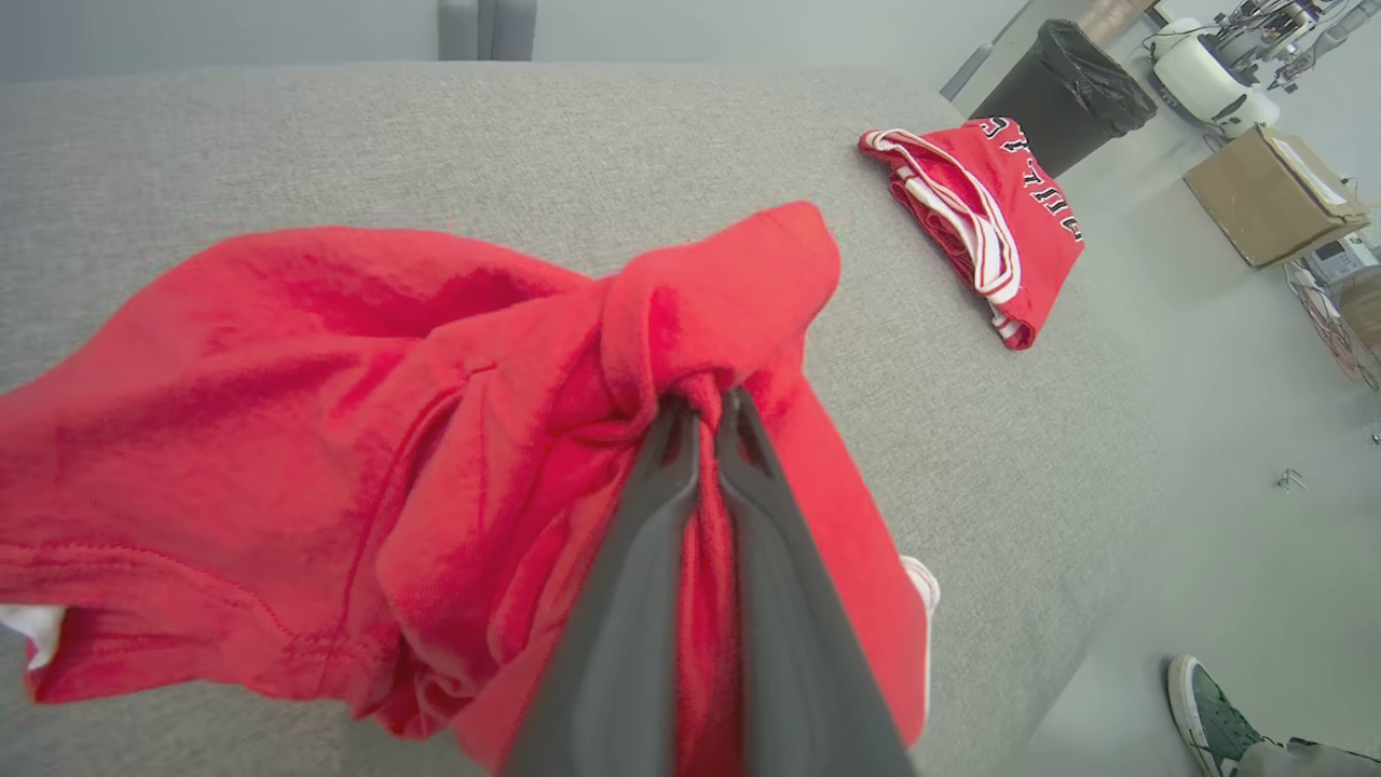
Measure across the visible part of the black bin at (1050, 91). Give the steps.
Physical span ≈ 23.7 cm
Edge pixels: (1015, 64), (1109, 138)
Span in the image = √((1109 - 1015)² + (138 - 64)²) = 120 px
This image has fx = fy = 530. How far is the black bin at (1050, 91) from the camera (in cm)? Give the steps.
Distance = focal length × physical span / span in the image = 530 × 23.7 / 120 = 104.7 cm
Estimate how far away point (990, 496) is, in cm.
30.7
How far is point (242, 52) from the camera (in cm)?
46.6
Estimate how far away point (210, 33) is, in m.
0.441
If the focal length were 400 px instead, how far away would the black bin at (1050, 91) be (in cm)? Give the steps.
Distance = focal length × physical span / span in the image = 400 × 23.7 / 120 = 79.0 cm
